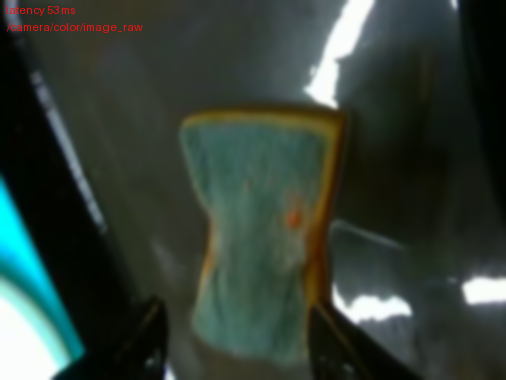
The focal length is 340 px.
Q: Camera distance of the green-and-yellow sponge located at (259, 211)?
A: 4.8 inches.
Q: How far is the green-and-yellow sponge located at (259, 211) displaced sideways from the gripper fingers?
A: Right 0.3 inches.
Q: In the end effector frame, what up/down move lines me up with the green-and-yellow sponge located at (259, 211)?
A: Up 0.5 inches.
